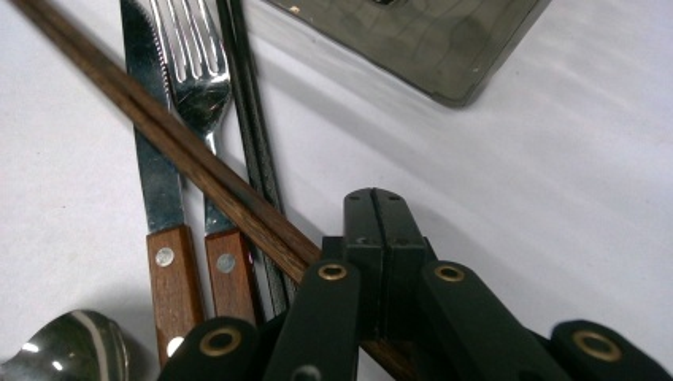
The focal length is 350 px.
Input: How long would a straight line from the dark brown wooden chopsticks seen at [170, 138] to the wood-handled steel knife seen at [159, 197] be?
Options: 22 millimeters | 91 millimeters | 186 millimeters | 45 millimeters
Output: 22 millimeters
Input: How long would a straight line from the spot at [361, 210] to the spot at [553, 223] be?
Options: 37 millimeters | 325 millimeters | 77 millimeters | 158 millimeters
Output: 77 millimeters
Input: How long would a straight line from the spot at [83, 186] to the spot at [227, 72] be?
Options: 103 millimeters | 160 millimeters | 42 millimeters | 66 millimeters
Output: 66 millimeters
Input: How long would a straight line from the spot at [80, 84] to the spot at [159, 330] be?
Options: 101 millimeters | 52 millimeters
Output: 101 millimeters
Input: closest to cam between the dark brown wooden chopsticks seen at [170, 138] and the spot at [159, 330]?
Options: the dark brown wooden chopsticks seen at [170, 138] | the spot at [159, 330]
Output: the spot at [159, 330]
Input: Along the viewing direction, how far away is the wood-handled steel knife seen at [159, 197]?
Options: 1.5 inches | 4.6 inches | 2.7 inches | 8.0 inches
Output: 4.6 inches
